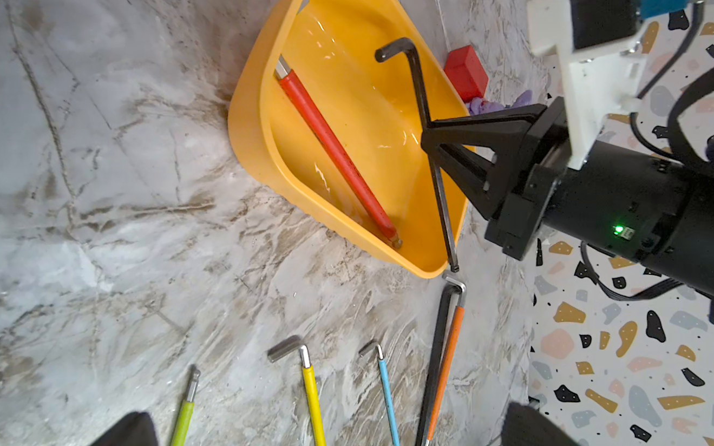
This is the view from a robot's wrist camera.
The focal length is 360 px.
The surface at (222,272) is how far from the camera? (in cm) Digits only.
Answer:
25
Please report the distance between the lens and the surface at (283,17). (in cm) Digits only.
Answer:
21
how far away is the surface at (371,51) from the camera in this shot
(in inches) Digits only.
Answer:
12
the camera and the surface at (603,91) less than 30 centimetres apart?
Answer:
Yes
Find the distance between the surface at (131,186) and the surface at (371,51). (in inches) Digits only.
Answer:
8
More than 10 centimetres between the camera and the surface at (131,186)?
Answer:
Yes
